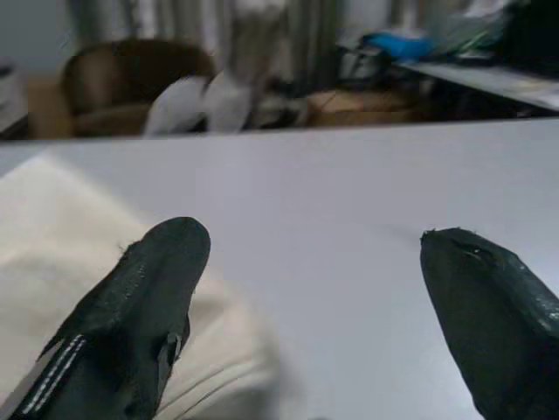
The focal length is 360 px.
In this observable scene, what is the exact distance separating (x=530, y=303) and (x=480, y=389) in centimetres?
2.4

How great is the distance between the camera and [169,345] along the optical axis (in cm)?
7.7

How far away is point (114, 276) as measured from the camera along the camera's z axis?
68 mm

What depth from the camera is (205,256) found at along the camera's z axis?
3.98 inches

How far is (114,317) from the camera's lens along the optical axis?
0.197ft

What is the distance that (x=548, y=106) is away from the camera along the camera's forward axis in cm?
87.2

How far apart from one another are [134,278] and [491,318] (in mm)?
70

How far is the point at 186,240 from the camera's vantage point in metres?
0.087

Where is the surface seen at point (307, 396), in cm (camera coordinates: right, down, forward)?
(1.7, 10.9, 21.2)

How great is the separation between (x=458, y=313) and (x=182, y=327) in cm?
6.5

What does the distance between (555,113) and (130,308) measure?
3.587 feet

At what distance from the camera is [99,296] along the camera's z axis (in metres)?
0.064

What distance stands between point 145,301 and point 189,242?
0.025 m

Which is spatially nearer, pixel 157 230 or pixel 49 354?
pixel 49 354

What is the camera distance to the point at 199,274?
9.8 centimetres

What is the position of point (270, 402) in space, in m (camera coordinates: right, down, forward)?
(-0.005, 0.109, 0.207)

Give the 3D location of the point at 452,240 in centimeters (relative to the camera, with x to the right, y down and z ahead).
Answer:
(4.2, 0.6, 8.5)

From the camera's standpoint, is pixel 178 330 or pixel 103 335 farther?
pixel 178 330

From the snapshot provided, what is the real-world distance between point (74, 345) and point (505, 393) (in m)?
0.077

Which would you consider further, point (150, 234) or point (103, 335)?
point (150, 234)

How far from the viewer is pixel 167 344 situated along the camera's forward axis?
75 mm
